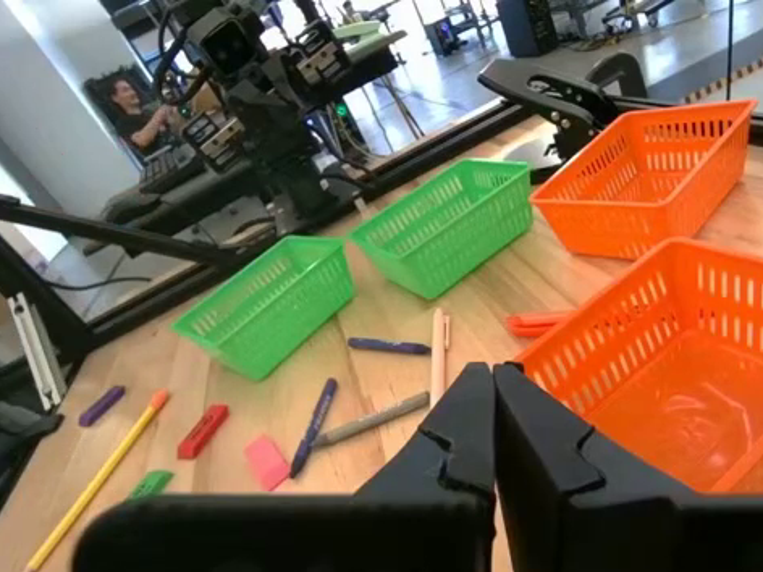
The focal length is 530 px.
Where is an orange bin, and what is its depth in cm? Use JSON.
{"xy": [619, 185], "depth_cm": 46.0}
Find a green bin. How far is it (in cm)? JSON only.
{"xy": [443, 248], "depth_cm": 42.8}
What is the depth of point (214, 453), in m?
0.397
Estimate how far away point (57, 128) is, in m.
4.117
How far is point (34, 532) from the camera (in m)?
0.408
